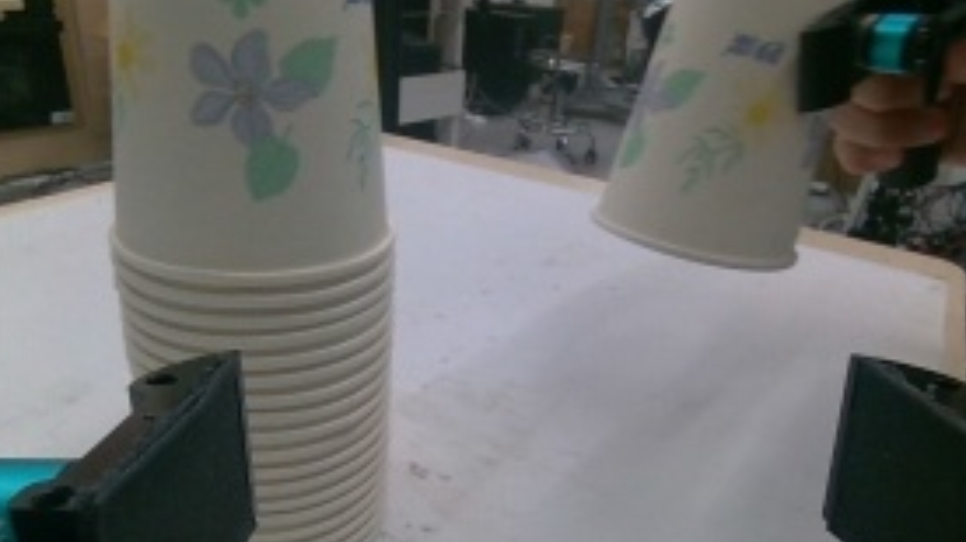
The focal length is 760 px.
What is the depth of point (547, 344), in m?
0.36
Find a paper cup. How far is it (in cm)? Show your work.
Location: (722, 148)
Opposite edges: (647, 90), (822, 136)
Apparent span = √((822 - 647)² + (136 - 90)²) = 181 px
Physical span ≈ 5.5 cm
Distance from the camera = focal length · physical span / apparent span = 760 · 5.5 / 181 = 23.1 cm
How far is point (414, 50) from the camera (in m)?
2.78
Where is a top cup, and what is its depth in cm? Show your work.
Location: (246, 166)
Opposite edges: (113, 120), (379, 120)
Apparent span = 379 - 113 = 266 px
Physical span ≈ 5.9 cm
Distance from the camera = focal length · physical span / apparent span = 760 · 5.9 / 266 = 16.9 cm
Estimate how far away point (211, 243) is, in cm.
16.9
